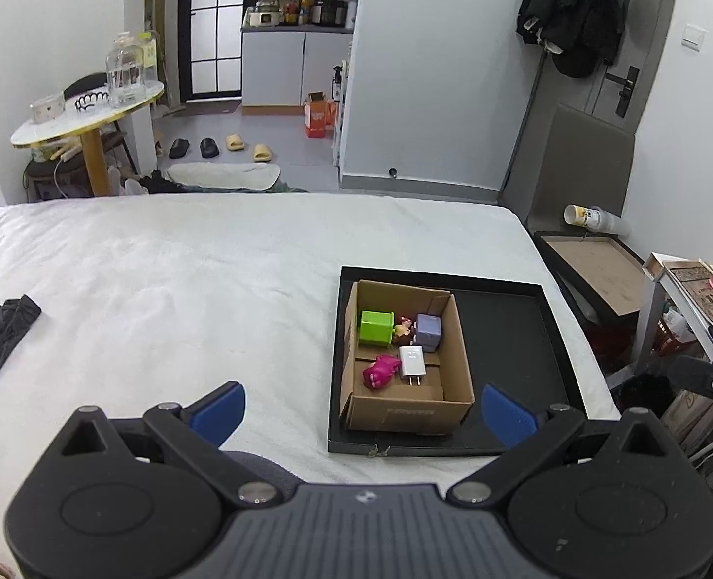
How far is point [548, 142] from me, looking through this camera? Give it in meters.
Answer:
approximately 0.912 m
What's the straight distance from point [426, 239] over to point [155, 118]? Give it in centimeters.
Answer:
approximately 293.4 cm
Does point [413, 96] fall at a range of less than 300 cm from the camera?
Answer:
yes
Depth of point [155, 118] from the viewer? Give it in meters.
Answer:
approximately 2.585 m
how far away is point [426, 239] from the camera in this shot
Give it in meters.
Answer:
approximately 0.830 m
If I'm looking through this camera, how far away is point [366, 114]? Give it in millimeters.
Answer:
approximately 1693 mm
